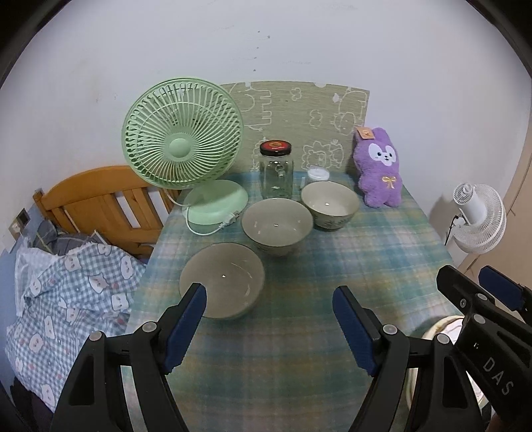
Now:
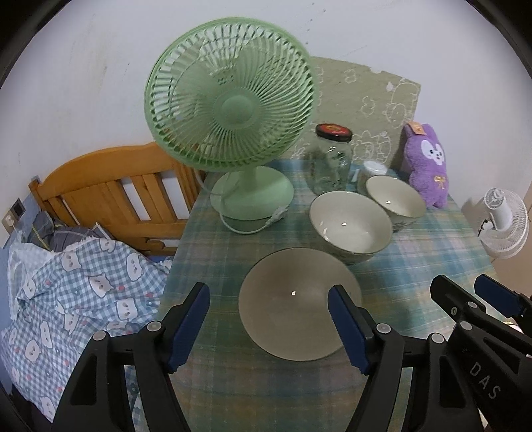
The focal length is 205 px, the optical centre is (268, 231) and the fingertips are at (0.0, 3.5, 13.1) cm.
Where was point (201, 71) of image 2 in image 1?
[157, 119]
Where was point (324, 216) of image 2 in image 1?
[257, 220]
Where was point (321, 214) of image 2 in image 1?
[253, 219]
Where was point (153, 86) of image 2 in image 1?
[127, 127]
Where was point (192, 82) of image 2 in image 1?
[151, 127]
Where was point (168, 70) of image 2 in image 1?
[135, 118]
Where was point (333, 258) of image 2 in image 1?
[252, 252]
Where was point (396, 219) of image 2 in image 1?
[324, 219]
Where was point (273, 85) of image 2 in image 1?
[203, 126]
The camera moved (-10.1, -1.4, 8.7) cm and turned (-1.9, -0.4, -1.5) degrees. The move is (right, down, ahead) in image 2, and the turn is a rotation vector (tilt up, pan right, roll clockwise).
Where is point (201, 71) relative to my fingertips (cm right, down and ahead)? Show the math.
Match in image 1: (157, 119)
Lens distortion: too large to triangulate
Depth ~ 15.9 cm
Right of the camera ~ -7.1 cm
Down from the camera ~ -16.9 cm
Offset = (right, down, depth) - fingertips = (-7.1, -16.9, 15.9) - (0.0, 3.5, 13.1) = (-7.1, -20.4, 2.8) cm
Between the fingers? no
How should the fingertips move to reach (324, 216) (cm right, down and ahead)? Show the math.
Match in image 1: (257, 220)
Lens distortion: small
Without the rotation = (257, 220) rotated by (1.9, 0.4, 1.5) degrees = (259, 213)
Disparity in x = 259 - 324 = -65 px
Pixels from centre = 259 - 268 = -9 px
Depth = (focal length * move right - pixels from centre * move ahead) / disparity = (205 * (-10.1) - (-9) * 8.7) / (-65) = (-2070.5 - (-78.3)) / (-65) = -1992.2 / (-65) = 30.6 cm
Right of the camera ~ 8.6 cm
Down from the camera ~ -2.3 cm
Offset = (right, down, depth) - fingertips = (8.6, -2.3, 30.6) - (0.0, 3.5, 13.1) = (8.6, -5.8, 17.5) cm
Between the fingers? no
